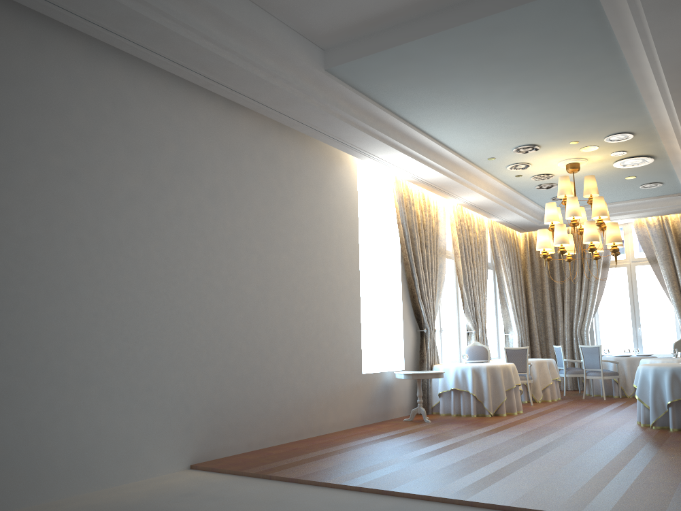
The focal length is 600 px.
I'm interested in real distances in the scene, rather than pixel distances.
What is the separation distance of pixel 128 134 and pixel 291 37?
1.99 m

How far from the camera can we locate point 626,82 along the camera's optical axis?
740cm

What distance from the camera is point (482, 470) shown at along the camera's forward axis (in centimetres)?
569

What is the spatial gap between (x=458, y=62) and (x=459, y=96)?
3.16 feet

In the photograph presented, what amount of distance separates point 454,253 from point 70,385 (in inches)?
347

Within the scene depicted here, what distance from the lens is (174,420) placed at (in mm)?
6173

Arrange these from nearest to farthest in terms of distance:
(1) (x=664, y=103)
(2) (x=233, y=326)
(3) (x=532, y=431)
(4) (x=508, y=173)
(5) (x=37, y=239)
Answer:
(5) (x=37, y=239)
(2) (x=233, y=326)
(1) (x=664, y=103)
(3) (x=532, y=431)
(4) (x=508, y=173)

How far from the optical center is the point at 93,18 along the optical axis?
5259 millimetres

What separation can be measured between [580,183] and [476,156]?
123 inches

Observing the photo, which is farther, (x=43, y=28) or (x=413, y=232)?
(x=413, y=232)

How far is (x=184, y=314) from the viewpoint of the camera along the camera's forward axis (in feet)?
21.1

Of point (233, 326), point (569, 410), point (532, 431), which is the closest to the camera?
point (233, 326)

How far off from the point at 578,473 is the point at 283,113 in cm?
513

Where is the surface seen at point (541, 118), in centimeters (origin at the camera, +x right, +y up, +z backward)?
(283, 194, -851)

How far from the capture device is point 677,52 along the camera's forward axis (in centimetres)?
609

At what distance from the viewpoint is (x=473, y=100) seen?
7.85 m

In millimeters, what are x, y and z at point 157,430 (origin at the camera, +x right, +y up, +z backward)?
(-1815, -1734, -5987)

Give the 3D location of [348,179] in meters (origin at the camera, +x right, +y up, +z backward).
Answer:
(0.13, 1.19, -9.46)

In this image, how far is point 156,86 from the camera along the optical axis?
6.42 m

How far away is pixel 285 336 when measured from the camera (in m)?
7.78

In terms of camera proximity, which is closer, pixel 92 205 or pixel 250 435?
pixel 92 205

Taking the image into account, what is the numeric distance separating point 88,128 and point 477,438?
5735 millimetres

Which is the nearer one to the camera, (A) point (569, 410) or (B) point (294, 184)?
(B) point (294, 184)
